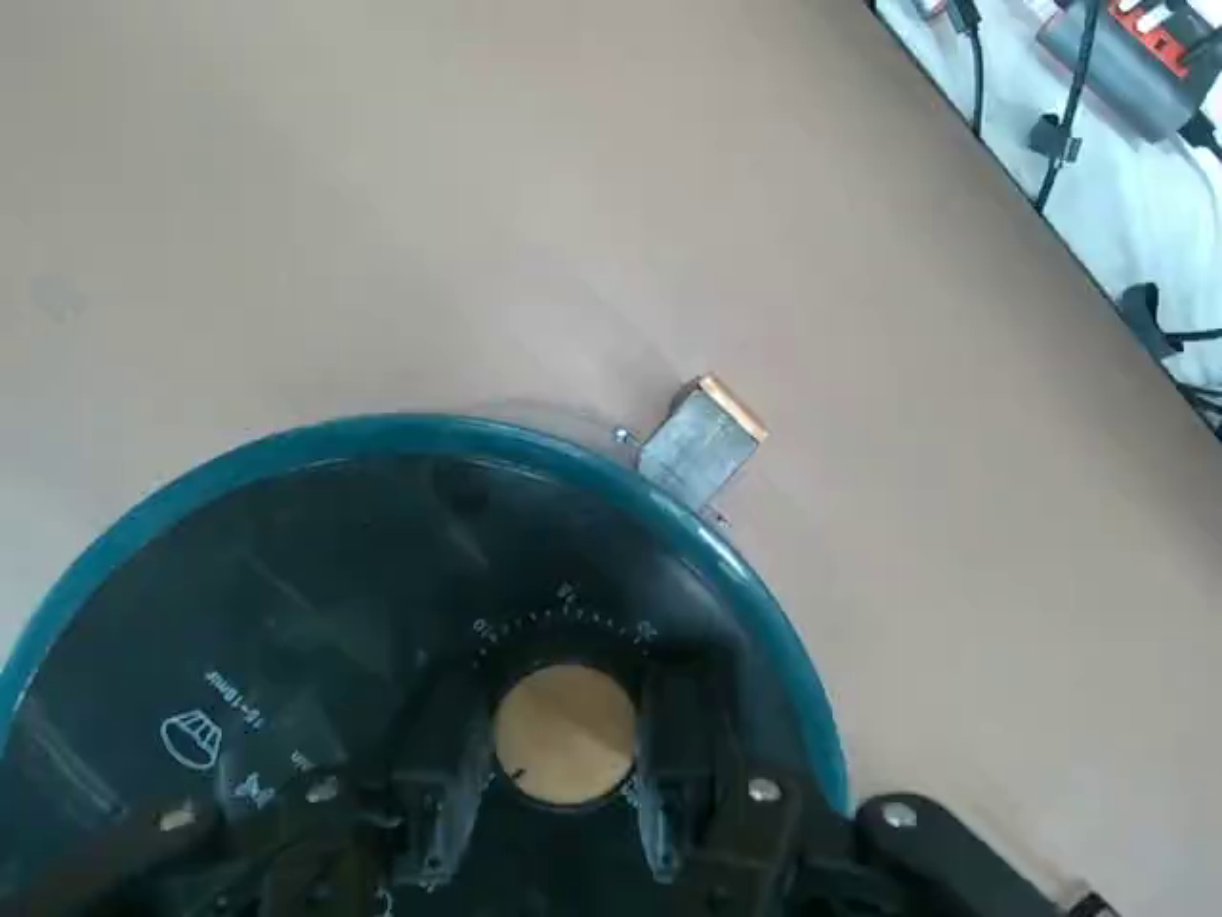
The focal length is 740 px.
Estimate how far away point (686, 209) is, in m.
0.421
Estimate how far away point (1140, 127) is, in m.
0.421
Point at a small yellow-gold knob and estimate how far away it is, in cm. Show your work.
Position in the image: (564, 734)
Opposite edges: (566, 663), (566, 807)
Size in pixels = 807 - 663 = 144 px
Physical size ≈ 3.1 cm
Depth = focal length × physical size / size in pixels = 740 × 3.1 / 144 = 15.9 cm
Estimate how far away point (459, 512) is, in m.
0.169
